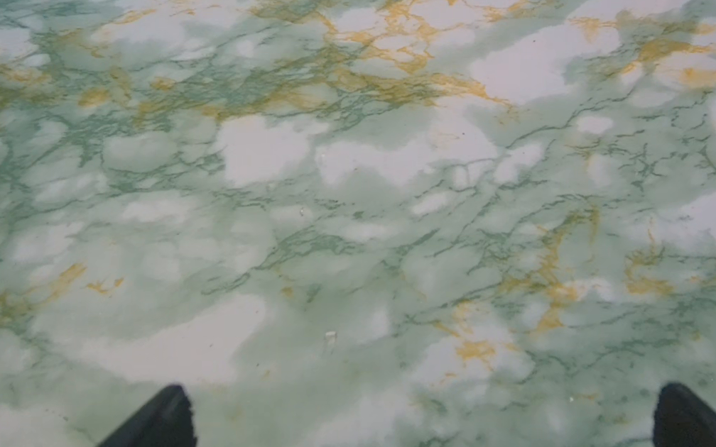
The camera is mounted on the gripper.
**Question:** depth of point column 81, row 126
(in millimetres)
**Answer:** About 248 millimetres.

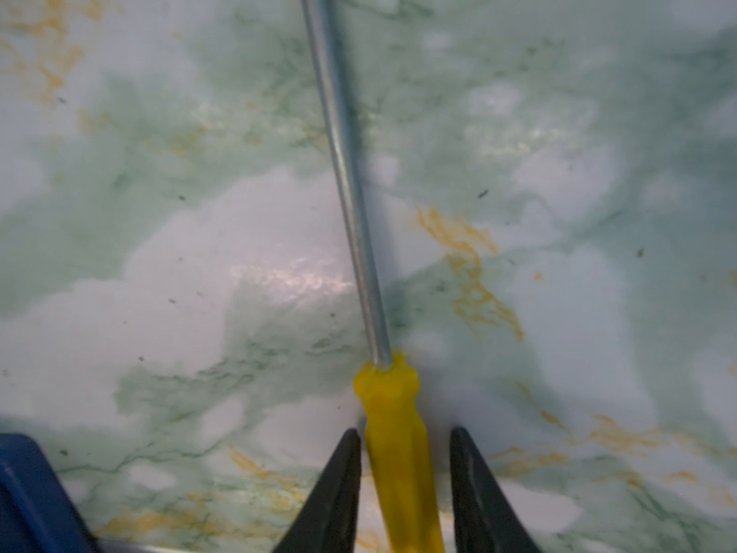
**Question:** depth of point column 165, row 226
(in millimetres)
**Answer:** About 83 millimetres.

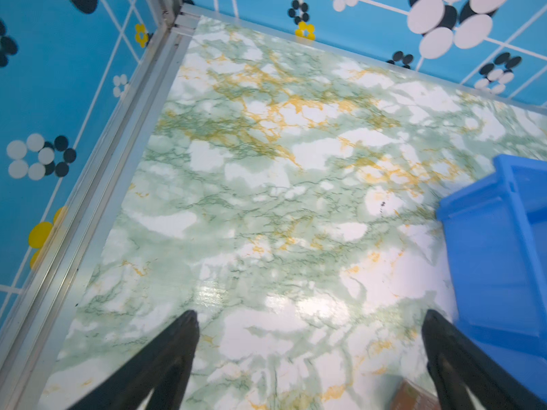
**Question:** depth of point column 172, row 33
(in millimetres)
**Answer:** About 381 millimetres.

